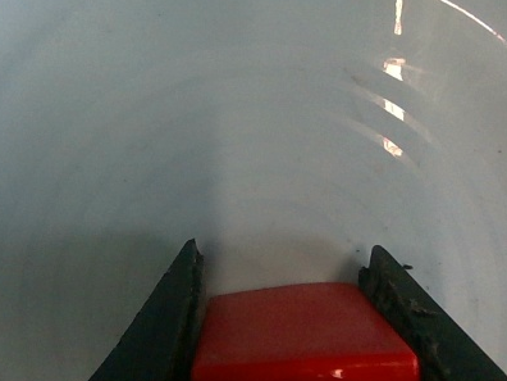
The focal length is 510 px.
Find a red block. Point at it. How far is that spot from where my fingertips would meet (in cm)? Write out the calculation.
Where the fingertips would meet: pixel (282, 260), depth: about 10.1 cm
Red block: pixel (300, 362), depth: about 7.1 cm
Forward = object depth - fingertip depth = 7.1 - 10.1 = -3.0 cm
Right of the fingertips: about 0.0 cm
Down from the fingertips: about 0.7 cm
Total distance = sqrt(forward^2 + right^2 + down^2) = sqrt((-3.0)^2 + 0.0^2 + 0.7^2) = 3.1 cm
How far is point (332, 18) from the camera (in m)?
0.110
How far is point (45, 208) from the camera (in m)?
0.109
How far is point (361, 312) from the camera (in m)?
0.088
